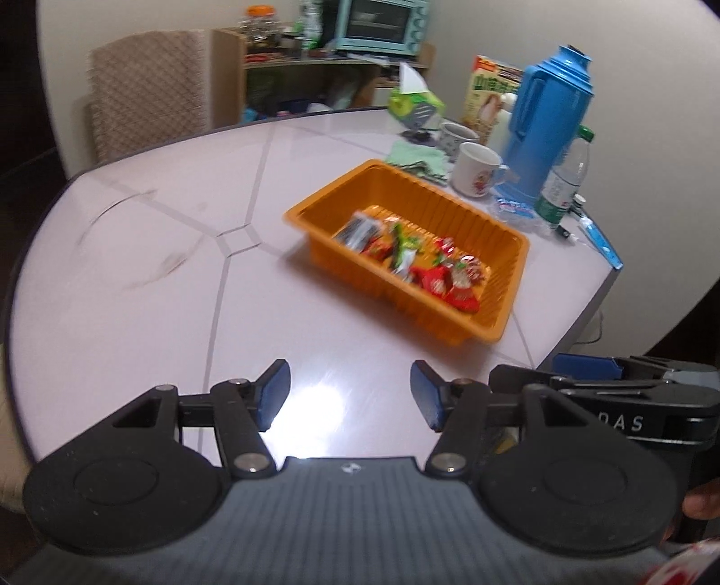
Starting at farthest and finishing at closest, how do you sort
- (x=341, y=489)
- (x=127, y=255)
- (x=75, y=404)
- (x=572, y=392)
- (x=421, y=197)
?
(x=421, y=197)
(x=127, y=255)
(x=75, y=404)
(x=572, y=392)
(x=341, y=489)

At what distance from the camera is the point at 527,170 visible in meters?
0.576

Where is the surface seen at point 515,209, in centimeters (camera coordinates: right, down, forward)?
(30.0, -13.7, 55.3)

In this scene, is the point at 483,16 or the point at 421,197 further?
the point at 483,16

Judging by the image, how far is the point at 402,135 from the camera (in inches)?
29.68

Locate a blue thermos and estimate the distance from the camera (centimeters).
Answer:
(550, 122), 49.5 centimeters

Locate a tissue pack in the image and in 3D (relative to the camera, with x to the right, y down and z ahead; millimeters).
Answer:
(411,103), at (152, -455, 748)

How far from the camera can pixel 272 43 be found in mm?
1041

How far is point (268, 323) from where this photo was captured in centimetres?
36.1

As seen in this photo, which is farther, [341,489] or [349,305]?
[349,305]

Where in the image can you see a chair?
[148,99]

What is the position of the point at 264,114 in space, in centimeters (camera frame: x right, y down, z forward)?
(-37.0, -72.2, 126.6)

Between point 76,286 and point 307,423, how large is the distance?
0.353 metres

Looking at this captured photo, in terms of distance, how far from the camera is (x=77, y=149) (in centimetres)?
100.1

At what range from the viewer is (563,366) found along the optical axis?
0.717ft

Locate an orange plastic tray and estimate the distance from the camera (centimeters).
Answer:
(495,227), 44.7 centimeters

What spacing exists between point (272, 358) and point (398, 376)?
134mm

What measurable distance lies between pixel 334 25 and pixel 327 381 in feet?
4.443

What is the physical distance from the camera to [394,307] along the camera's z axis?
1.323ft

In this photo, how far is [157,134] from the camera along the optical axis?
3.321 feet

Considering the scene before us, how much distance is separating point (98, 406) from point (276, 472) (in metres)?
0.326

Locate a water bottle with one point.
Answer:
(564, 179)
